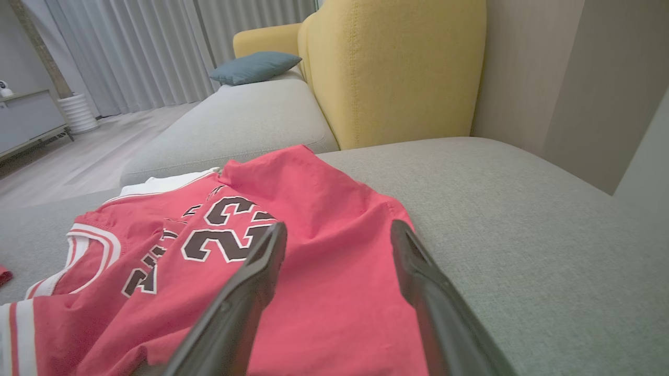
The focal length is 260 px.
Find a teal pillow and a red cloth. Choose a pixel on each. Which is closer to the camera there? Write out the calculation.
Teal pillow: pixel (254, 68), depth ≈ 152.4 cm
Red cloth: pixel (124, 307), depth ≈ 18.7 cm
Depths: 18.7 < 152.4
Answer: red cloth
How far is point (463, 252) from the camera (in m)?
0.231
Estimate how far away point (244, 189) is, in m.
0.326
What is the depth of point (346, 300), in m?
0.200
